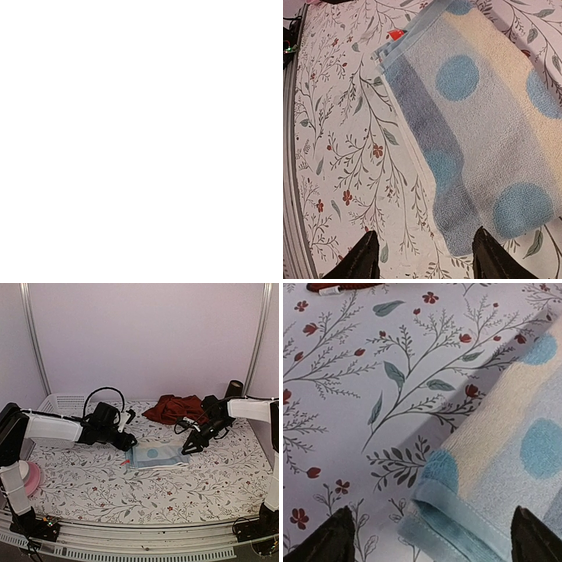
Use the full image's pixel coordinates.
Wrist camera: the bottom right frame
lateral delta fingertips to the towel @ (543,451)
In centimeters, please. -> Right 8.1 cm
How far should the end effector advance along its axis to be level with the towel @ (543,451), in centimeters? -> 7.1 cm
